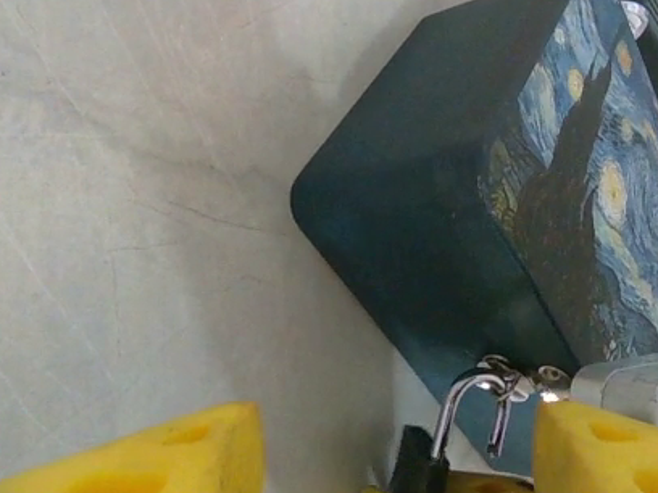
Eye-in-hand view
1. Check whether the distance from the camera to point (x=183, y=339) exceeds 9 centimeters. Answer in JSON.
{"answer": true}
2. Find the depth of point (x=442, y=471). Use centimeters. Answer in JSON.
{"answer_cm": 20.6}
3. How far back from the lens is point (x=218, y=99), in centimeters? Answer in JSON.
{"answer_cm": 18.8}
